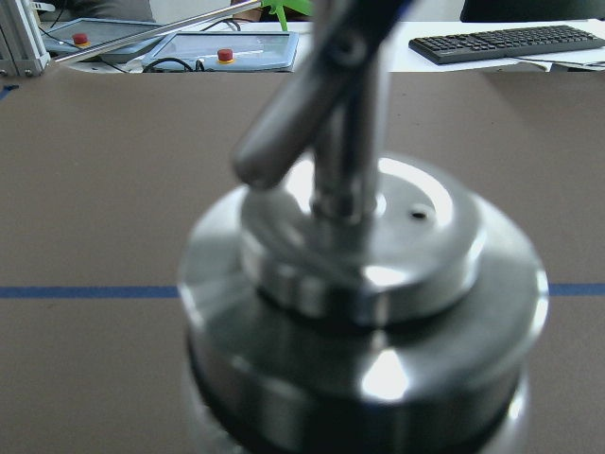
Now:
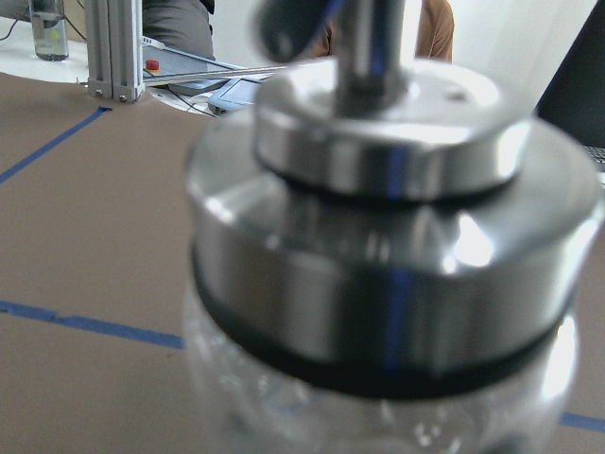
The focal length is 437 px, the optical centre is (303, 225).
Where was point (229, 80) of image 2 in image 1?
[163, 38]
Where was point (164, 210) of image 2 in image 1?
[64, 171]
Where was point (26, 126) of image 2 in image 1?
out of view
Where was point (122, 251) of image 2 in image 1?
[16, 218]
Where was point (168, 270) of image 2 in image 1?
[63, 227]
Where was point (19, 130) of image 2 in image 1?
out of view
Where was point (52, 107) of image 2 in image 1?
out of view
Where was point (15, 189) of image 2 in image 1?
out of view
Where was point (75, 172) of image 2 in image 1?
out of view
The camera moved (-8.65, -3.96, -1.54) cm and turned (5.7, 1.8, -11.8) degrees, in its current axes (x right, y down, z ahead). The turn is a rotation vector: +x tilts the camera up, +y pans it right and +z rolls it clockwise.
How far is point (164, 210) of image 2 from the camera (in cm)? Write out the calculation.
In image 1: (64, 171)
Lens distortion: small
Corrected for the turn = (64, 171) rotated by (-5.7, -1.8, 11.8) degrees = (61, 165)
Parallax in x = 61 - 164 = -103 px
Pixels from centre = 61 - 303 = -242 px
Depth = (focal length · move right - pixels from centre · move ahead) / parallax = (437 · (-8.65) - (-242) · (-1.54)) / (-103) = (-3780.05 - 372.68) / (-103) = -4152.73 / (-103) = 40.3 cm
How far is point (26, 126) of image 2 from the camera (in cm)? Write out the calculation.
In image 1: out of view, so can't triangulate
Depth by eye ≈ 49.5 cm
